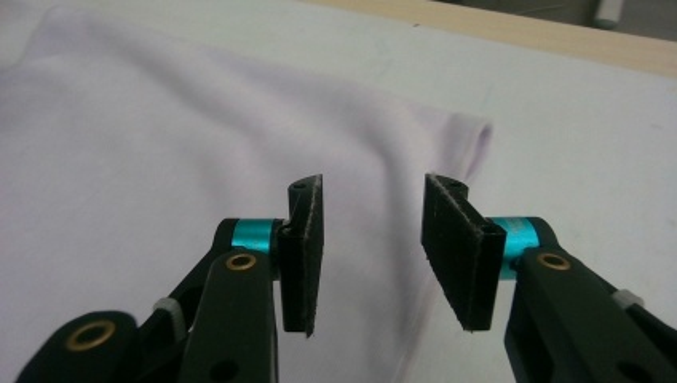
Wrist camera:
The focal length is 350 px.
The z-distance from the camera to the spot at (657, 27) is 122.3 cm.
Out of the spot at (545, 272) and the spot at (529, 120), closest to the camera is the spot at (545, 272).
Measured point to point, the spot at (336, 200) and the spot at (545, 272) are 12.7 cm apart.
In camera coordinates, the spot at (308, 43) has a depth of 27.0 cm.
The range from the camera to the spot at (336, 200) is 18.6 cm.
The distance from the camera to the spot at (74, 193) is 20.3 cm.
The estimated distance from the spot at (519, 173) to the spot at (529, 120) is 4.2 cm.
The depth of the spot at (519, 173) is 18.6 cm.
